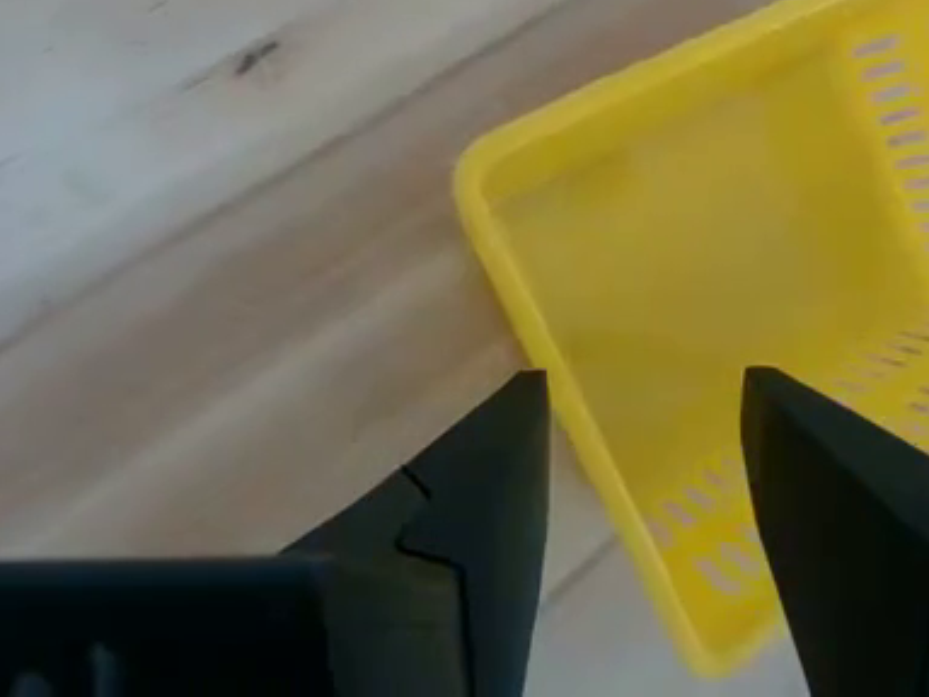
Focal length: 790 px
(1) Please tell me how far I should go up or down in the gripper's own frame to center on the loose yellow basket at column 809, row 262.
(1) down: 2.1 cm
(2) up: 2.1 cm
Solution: (1) down: 2.1 cm
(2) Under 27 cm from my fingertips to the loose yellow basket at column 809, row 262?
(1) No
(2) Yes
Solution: (2) Yes
